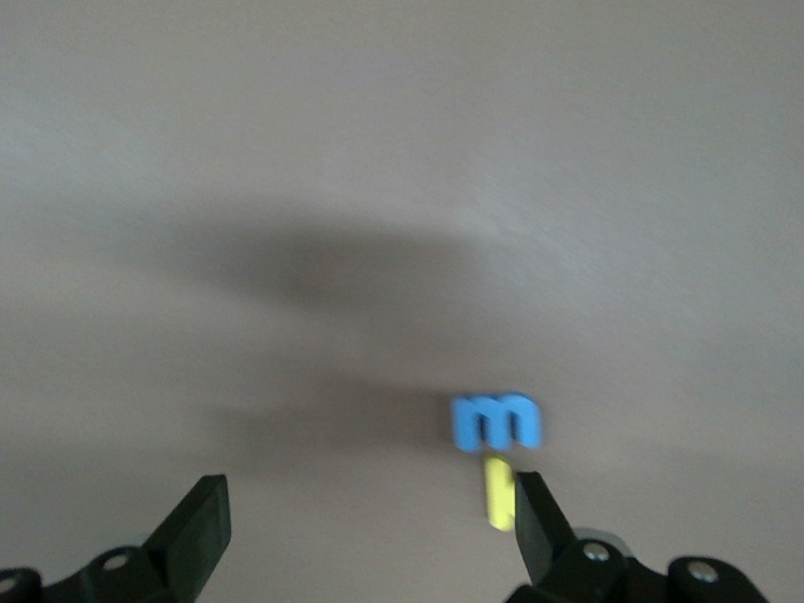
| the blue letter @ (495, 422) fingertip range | 7 cm |
